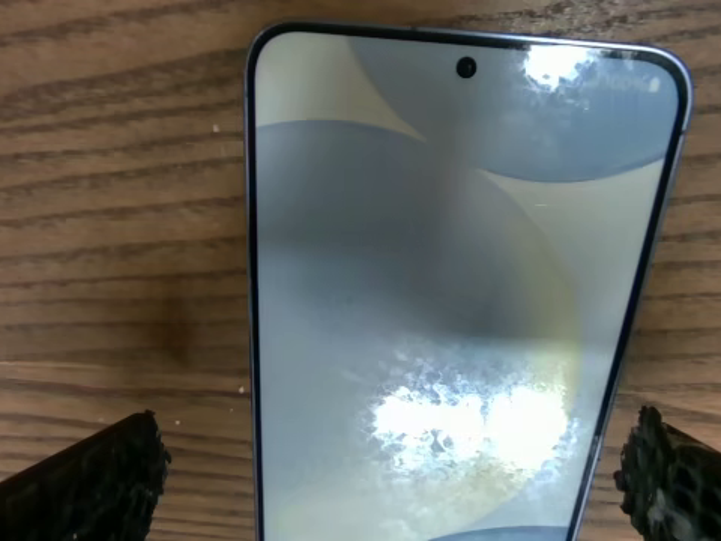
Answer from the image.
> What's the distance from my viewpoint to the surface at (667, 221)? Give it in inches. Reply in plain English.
From the viewpoint of this photo, the surface at (667, 221) is 3.6 in away.
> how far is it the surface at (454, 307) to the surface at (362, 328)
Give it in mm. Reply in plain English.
From the surface at (454, 307) to the surface at (362, 328) it is 19 mm.
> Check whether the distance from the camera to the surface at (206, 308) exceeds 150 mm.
no
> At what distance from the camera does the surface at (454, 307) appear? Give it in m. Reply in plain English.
The surface at (454, 307) sits 0.096 m from the camera.
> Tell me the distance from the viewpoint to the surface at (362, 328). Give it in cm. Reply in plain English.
The camera is separated from the surface at (362, 328) by 10.0 cm.
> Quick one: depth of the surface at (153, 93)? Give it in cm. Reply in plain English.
The distance from the camera to the surface at (153, 93) is 9.7 cm.
